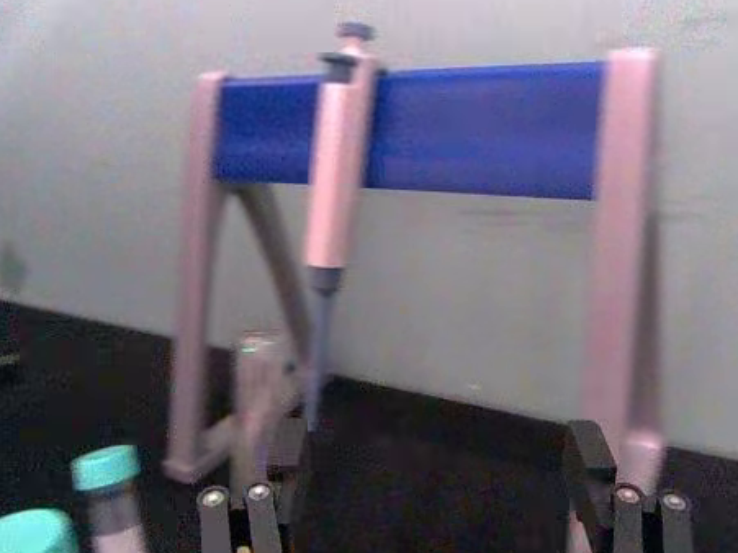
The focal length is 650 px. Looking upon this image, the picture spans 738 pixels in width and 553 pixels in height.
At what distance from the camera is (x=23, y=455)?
20.03 inches

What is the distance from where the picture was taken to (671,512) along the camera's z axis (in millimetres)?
131

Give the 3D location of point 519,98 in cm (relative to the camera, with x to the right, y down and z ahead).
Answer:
(7.6, -9.0, 31.8)

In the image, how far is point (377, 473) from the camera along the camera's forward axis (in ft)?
1.484

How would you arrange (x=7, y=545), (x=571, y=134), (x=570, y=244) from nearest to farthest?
(x=7, y=545)
(x=571, y=134)
(x=570, y=244)

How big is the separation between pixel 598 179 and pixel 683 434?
246 mm

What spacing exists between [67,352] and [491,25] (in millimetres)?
538

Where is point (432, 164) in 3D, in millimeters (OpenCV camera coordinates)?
(35, -61, 347)

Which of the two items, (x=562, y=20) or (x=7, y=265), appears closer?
(x=562, y=20)

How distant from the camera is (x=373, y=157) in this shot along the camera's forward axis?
365mm

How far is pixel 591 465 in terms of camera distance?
14.5 centimetres

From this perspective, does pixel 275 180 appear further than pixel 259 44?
No

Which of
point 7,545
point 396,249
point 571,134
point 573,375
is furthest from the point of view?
point 396,249

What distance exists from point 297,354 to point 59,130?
38.5cm

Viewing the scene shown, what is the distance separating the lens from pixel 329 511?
16.55 inches

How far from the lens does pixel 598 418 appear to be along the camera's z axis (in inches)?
12.01

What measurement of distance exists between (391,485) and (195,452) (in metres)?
0.137

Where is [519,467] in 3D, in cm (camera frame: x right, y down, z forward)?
(10.3, 13.0, 44.3)

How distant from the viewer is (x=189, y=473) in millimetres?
454

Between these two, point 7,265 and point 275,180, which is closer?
point 275,180

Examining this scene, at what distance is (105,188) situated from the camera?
0.703 m

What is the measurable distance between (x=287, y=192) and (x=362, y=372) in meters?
0.173

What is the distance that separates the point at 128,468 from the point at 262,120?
0.228m
